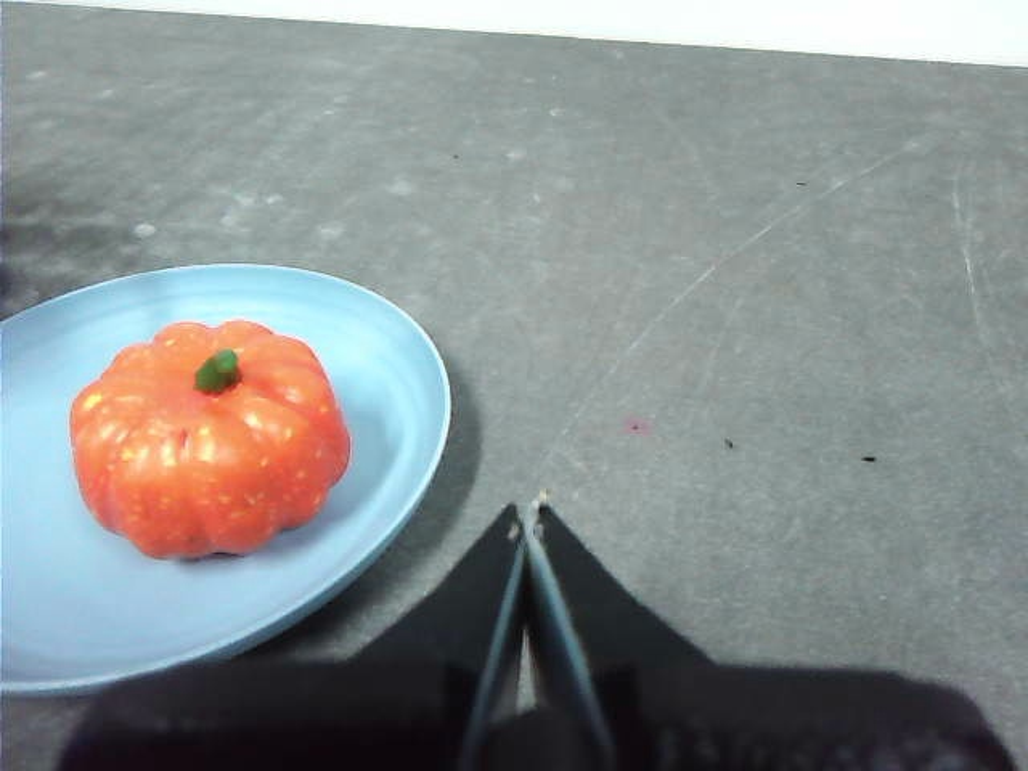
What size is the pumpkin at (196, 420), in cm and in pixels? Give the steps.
True size ~ 7.6 cm
Edge pixels: (153, 339), (261, 543)
Size in pixels = sqrt((261 - 153)**2 + (543 - 339)**2) = 231 px
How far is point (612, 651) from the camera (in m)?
0.081
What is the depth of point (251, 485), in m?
0.210
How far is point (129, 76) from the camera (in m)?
0.585
